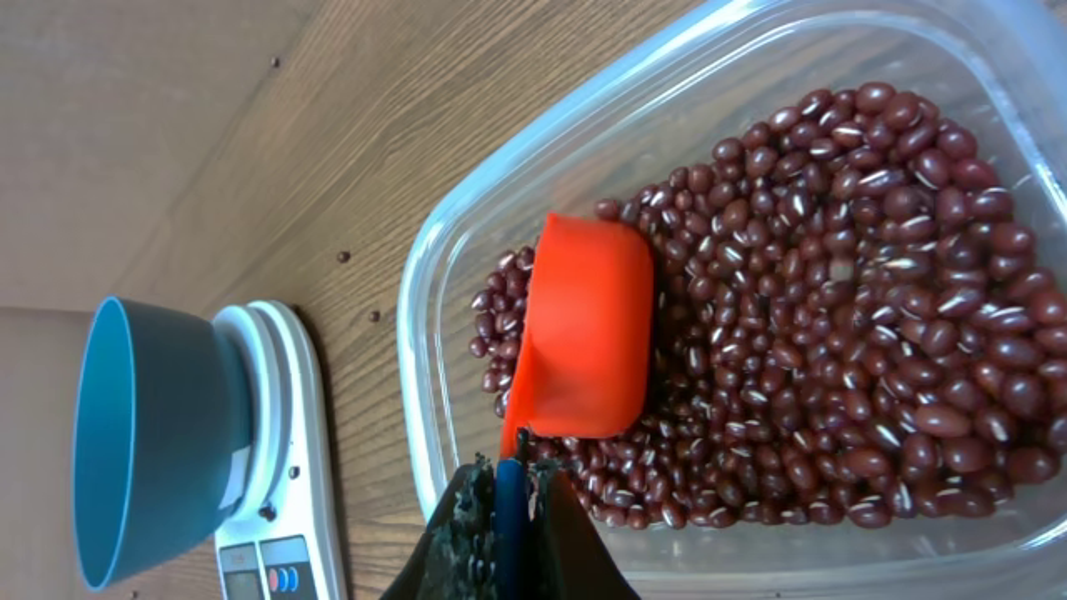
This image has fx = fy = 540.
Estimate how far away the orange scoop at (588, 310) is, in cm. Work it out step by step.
Physical size ≈ 5.7 cm
Endpoints: (571, 435), (602, 220)
Size in the image = √((602 - 571)² + (435 - 220)²) = 217 px
Distance = focal length · physical size / size in the image = 540 · 5.7 / 217 = 14.2 cm
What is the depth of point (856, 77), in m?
0.113
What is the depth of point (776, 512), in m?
0.124
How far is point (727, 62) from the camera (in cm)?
11.2
